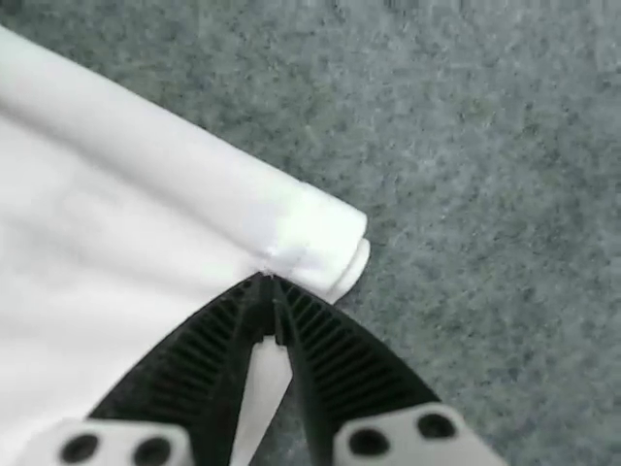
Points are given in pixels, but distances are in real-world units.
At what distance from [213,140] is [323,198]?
0.033 metres

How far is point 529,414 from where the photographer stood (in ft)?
0.463

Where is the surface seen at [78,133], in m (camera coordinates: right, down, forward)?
(-0.057, -0.023, 0.112)

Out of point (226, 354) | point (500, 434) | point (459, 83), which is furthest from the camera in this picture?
point (500, 434)

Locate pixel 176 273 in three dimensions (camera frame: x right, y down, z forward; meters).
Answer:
(-0.036, 0.013, 0.122)

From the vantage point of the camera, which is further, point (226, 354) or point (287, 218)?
point (287, 218)

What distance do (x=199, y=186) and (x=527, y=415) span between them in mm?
124

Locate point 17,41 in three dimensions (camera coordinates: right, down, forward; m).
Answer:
(-0.071, -0.046, 0.109)

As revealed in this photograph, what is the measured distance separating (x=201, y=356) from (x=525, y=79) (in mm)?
110

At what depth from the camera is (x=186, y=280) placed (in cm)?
12.2

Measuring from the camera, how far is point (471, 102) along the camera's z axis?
121mm

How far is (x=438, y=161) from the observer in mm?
122

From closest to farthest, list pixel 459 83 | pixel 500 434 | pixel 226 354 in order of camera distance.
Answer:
pixel 226 354 → pixel 459 83 → pixel 500 434

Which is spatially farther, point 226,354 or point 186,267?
point 186,267

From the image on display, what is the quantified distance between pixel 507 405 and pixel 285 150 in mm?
106

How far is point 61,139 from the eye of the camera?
0.371 ft

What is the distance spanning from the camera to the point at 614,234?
0.133 meters

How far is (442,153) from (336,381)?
6.9cm

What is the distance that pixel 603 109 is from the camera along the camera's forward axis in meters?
0.125

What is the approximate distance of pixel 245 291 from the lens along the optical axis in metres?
0.117

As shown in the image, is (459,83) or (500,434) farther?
(500,434)

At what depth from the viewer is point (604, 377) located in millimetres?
142

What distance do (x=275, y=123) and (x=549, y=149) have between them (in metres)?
0.078
